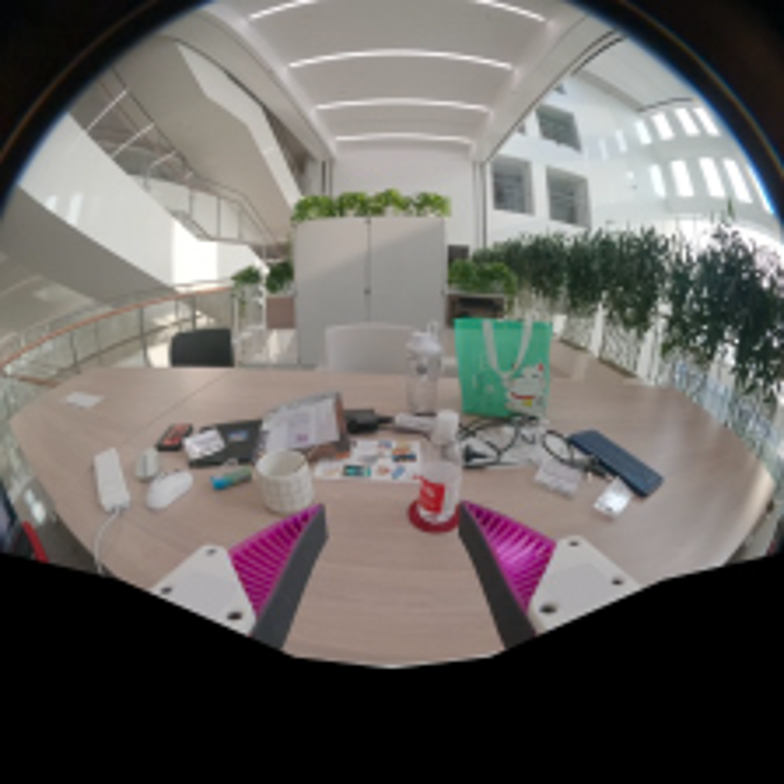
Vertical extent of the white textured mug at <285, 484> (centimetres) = 8
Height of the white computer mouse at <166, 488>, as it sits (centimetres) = 4
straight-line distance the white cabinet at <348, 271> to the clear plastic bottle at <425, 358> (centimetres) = 242
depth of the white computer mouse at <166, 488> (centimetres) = 41
